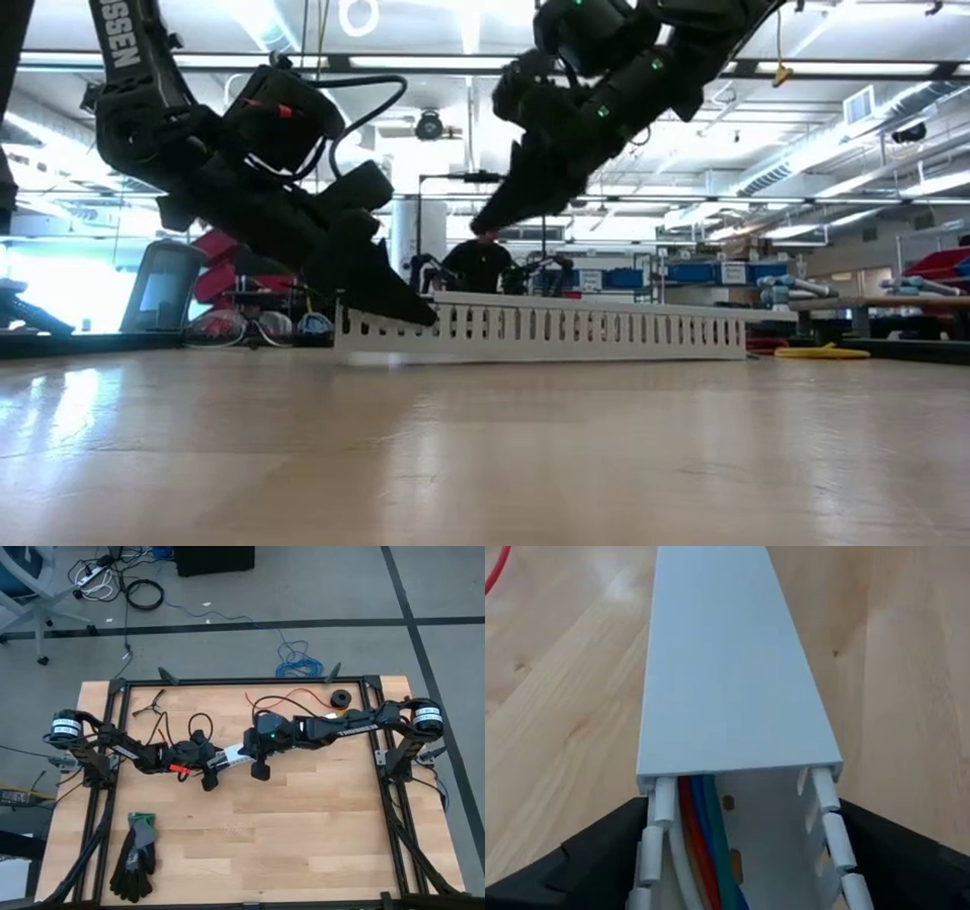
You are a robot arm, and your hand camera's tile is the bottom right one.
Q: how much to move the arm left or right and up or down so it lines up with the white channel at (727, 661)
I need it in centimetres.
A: Left 0 centimetres, up 4 centimetres
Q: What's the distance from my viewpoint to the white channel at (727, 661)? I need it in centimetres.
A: 13 centimetres
